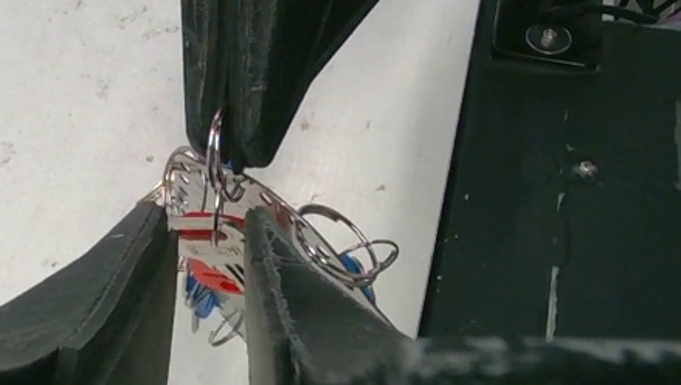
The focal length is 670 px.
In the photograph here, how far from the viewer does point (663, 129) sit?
0.461 metres

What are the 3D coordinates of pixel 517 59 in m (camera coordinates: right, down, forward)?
(0.121, -0.094, 0.489)

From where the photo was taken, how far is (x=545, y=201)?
43.4 centimetres

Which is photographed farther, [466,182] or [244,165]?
[466,182]

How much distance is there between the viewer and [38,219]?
16.55 inches

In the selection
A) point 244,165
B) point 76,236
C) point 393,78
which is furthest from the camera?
point 393,78

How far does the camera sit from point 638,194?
437 millimetres

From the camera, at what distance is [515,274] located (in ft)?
1.342

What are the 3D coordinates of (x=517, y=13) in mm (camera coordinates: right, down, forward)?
(126, -130, 504)

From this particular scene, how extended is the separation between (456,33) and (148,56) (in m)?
0.231

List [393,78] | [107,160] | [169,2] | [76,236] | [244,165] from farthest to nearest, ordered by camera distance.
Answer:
[169,2] → [393,78] → [107,160] → [76,236] → [244,165]

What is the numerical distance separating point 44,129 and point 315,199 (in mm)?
205

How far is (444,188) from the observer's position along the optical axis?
439 mm

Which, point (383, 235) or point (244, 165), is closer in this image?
point (244, 165)

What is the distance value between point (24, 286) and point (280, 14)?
0.331 meters

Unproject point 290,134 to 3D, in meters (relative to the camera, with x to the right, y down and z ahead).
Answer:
(-0.035, -0.040, 0.458)

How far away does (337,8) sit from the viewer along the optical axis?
0.557ft

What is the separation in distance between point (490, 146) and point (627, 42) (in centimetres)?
13.6

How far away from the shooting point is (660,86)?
1.572ft

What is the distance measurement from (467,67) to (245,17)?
14.55 inches

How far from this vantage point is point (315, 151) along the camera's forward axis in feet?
1.481

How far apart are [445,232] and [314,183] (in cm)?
8.6

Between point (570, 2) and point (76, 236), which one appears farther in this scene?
point (570, 2)
